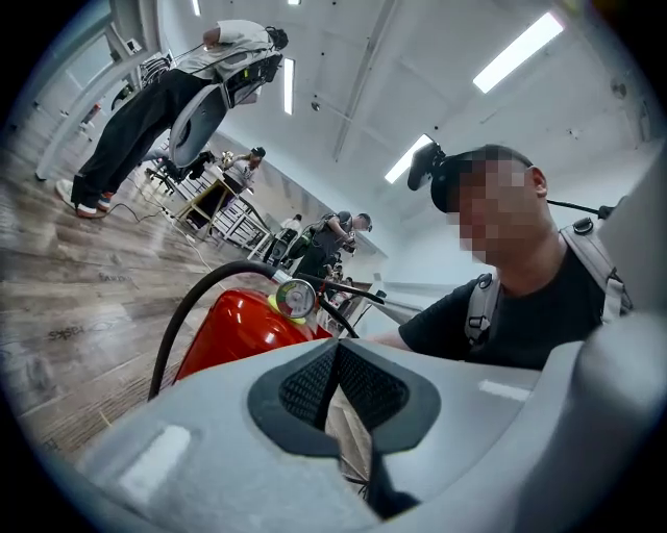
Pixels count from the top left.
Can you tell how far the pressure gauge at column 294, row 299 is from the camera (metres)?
0.143 m.
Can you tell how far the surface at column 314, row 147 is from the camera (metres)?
3.595 m.
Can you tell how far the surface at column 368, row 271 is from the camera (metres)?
4.416 m.
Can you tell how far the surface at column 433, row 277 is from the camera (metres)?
2.229 m.
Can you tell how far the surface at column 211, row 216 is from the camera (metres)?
1.649 m.
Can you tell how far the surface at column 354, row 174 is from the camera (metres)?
3.689 m.
